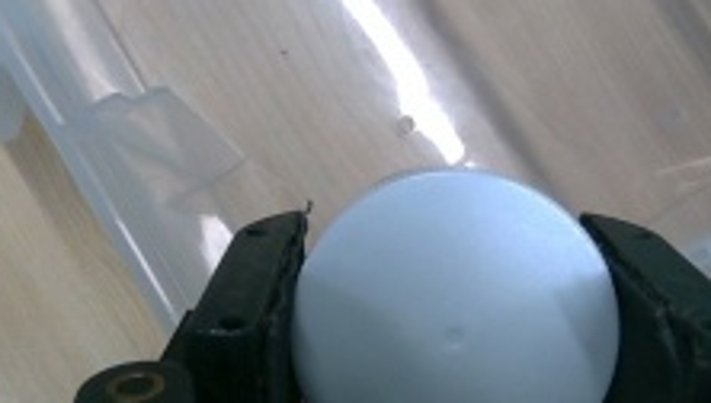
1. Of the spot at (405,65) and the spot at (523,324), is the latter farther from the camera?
no
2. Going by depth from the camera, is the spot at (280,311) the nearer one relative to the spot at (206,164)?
yes
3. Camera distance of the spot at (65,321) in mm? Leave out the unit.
237
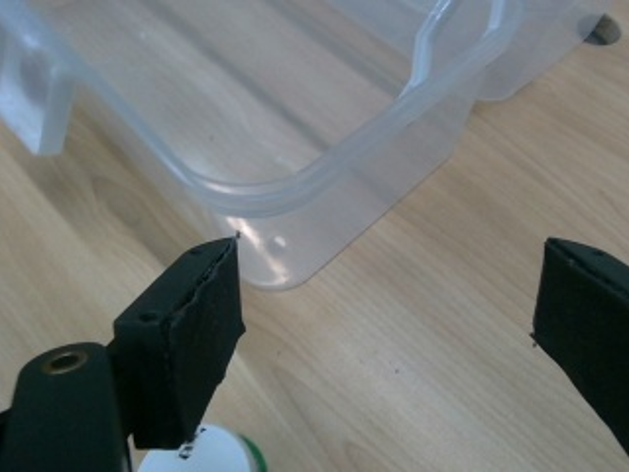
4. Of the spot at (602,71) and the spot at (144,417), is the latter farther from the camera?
no
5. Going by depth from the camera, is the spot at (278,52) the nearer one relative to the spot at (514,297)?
no
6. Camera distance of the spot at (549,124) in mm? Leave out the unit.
294
